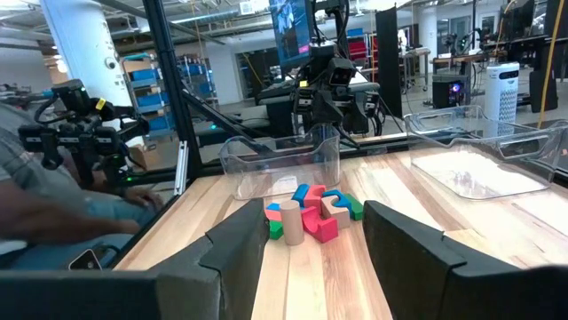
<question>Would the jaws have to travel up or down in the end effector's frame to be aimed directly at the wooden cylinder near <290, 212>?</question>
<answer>Down</answer>
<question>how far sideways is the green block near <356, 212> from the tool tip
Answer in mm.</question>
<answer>Right 95 mm</answer>
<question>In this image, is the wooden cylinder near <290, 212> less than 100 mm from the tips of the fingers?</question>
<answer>No</answer>
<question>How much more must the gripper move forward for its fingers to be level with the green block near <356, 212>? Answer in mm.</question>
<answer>300 mm</answer>
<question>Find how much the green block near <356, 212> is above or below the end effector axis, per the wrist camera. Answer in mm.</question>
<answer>Down 179 mm</answer>
